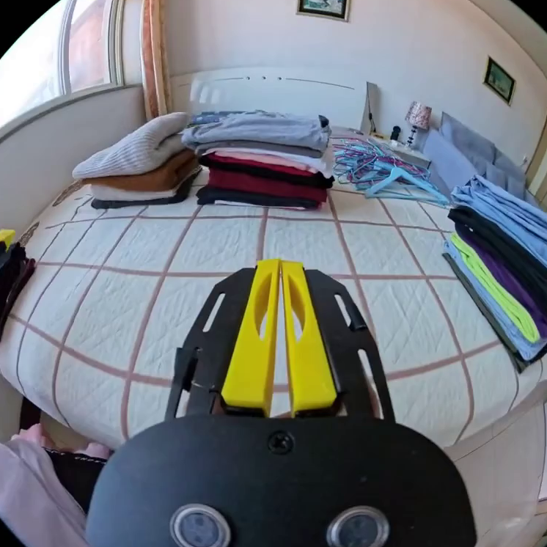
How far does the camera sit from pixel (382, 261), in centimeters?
40.7

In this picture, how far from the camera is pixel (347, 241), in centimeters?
44.6

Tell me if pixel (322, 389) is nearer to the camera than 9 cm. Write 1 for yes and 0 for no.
1

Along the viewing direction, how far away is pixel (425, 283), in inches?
14.5

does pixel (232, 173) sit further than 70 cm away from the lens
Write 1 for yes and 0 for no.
0

